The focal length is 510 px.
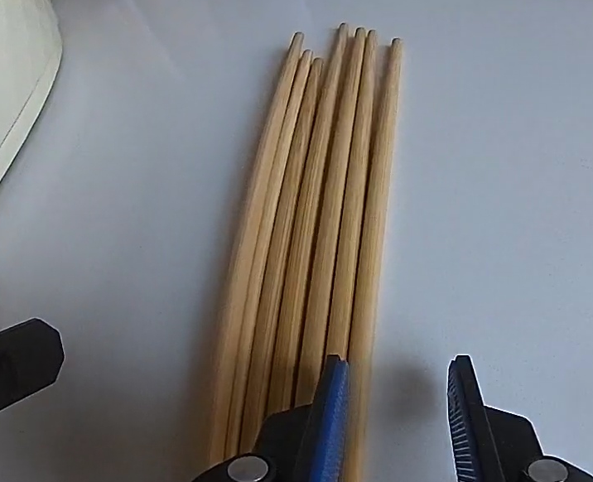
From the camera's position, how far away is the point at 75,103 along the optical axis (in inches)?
10.52

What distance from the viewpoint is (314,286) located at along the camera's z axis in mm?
151

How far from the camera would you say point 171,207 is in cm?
19.5

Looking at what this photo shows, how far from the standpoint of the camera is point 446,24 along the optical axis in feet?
0.650

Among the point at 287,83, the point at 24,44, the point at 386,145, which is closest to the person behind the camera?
the point at 386,145

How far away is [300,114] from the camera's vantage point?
0.629 feet

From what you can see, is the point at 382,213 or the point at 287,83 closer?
the point at 382,213

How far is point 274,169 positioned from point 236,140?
3.1cm

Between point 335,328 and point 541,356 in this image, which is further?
point 335,328

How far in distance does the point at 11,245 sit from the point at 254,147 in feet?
0.443

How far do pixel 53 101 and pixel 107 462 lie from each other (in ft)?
0.724

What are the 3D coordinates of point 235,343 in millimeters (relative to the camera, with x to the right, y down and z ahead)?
(-18, 30, 148)

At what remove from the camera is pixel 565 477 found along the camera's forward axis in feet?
0.221

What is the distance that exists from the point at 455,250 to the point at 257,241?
0.063 m

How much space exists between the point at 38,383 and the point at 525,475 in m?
0.120

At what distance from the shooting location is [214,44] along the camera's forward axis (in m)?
0.245

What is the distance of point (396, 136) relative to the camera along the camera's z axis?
0.175 meters

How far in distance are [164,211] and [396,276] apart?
3.79 inches

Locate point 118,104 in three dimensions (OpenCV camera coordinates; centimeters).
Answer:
(-9.5, -7.0, 24.8)

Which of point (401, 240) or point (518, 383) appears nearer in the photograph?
point (518, 383)

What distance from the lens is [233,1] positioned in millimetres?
264

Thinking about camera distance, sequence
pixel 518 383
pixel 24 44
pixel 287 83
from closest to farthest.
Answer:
pixel 518 383
pixel 287 83
pixel 24 44

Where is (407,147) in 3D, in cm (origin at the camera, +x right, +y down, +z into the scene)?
(3.8, -3.2, 17.1)
